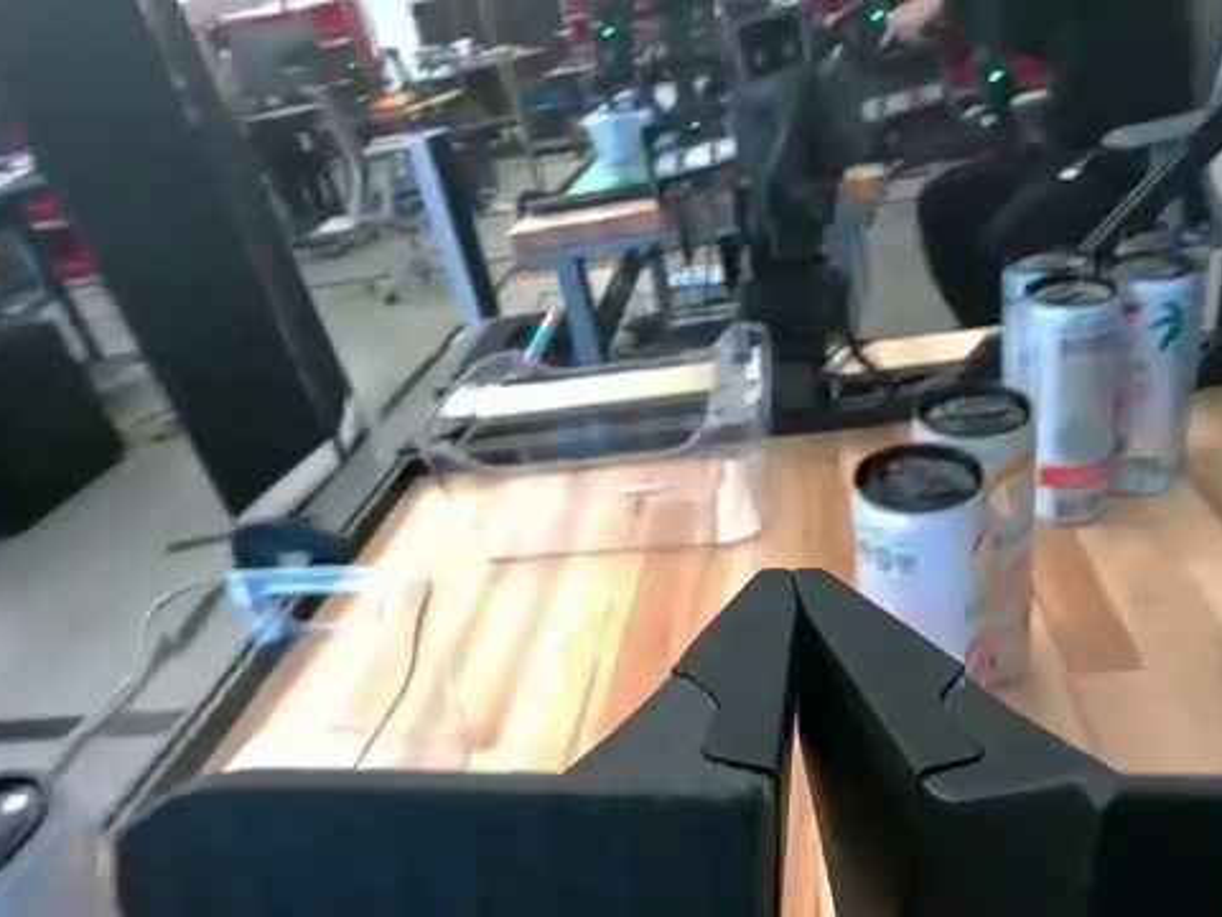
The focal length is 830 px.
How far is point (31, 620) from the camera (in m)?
2.408
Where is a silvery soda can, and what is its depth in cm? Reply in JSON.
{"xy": [920, 482], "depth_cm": 34.7}
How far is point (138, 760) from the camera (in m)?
0.478
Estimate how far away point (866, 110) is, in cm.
50.4
